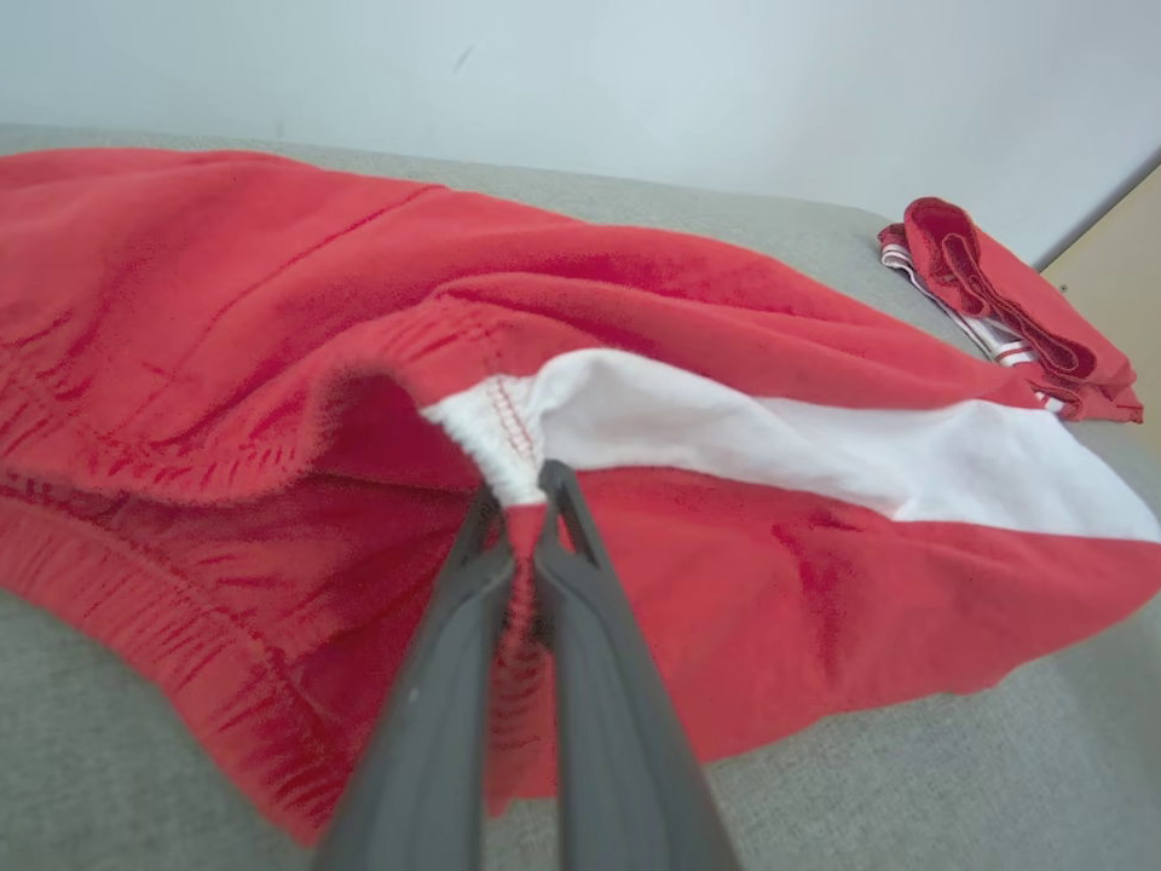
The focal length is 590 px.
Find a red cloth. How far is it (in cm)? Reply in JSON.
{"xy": [987, 286], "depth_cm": 36.0}
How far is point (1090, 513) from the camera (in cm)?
15.7
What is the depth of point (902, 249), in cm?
39.3
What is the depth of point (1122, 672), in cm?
22.8
